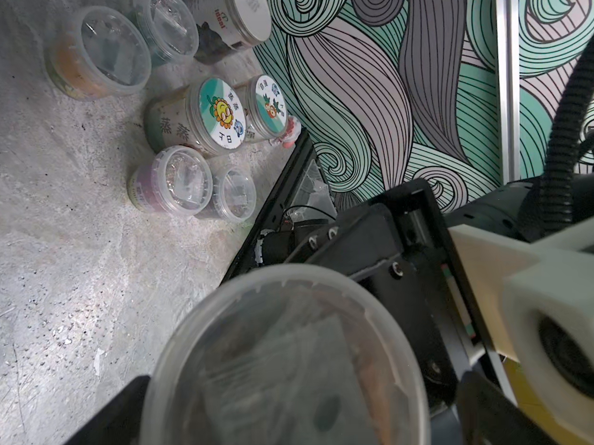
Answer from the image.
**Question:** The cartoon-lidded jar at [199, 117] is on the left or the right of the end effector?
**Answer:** Left.

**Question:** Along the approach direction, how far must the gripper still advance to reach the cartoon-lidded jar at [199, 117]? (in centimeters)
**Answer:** 27.4 cm.

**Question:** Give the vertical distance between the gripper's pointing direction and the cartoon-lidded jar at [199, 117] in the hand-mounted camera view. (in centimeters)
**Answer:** 1.0 cm up.

